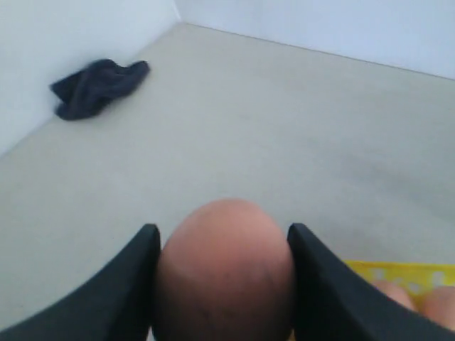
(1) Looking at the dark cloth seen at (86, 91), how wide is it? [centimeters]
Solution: 8.5 cm.
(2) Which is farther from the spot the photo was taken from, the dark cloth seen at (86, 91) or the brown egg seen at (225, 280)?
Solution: The dark cloth.
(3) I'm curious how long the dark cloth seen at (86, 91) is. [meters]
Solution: 0.204 m.
